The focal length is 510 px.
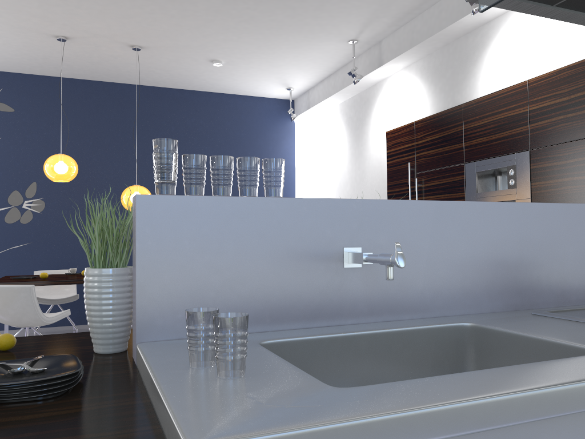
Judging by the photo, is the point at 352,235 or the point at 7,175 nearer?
the point at 352,235

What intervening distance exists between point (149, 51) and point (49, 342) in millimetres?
5303

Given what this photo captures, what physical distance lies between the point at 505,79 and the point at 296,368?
4.35 metres

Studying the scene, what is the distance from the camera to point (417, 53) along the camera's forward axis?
5.58 m

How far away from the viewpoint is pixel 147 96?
299 inches

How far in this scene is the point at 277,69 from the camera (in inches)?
274

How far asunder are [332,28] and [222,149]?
3.02 meters

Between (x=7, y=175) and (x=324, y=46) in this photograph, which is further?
(x=7, y=175)

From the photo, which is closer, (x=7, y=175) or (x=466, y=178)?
(x=466, y=178)

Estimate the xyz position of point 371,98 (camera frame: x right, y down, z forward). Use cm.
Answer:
(105, -162, 678)

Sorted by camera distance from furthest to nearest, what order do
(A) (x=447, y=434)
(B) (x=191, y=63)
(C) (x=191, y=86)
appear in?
(C) (x=191, y=86) → (B) (x=191, y=63) → (A) (x=447, y=434)

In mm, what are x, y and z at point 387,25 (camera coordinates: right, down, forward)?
(1036, -2126, 5552)

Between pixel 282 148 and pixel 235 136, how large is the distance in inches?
32.4

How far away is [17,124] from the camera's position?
693 centimetres

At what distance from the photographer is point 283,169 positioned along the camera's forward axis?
154 cm

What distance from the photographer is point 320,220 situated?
5.07 feet

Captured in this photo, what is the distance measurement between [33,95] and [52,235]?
1.95m

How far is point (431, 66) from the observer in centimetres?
560

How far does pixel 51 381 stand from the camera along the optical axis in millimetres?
1038

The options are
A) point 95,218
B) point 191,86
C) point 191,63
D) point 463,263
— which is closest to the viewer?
point 95,218

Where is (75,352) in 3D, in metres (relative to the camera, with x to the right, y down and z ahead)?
(-0.63, 0.39, 1.47)

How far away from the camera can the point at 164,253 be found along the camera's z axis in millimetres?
1367

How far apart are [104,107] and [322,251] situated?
22.0ft
